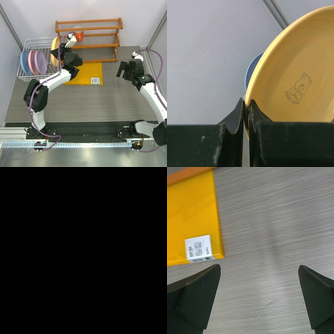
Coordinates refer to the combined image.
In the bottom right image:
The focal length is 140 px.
required lateral move for the yellow sheet at pixel (180,215):
Left.
axial distance tip to the yellow sheet at pixel (180,215):
21.7 centimetres.
